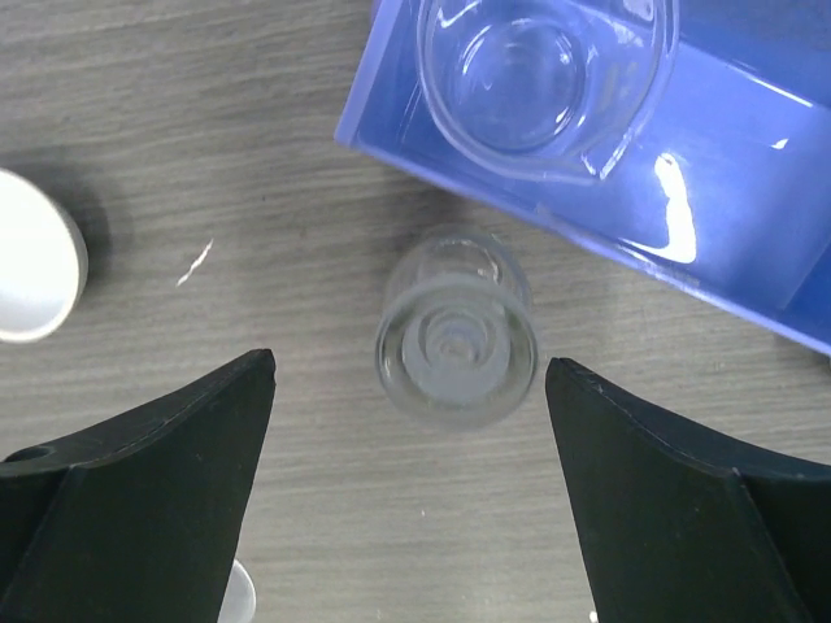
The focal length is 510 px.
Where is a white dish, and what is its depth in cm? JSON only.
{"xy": [44, 260], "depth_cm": 19.7}
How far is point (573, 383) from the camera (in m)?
0.13
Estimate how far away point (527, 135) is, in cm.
18.3
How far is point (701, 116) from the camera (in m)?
0.18
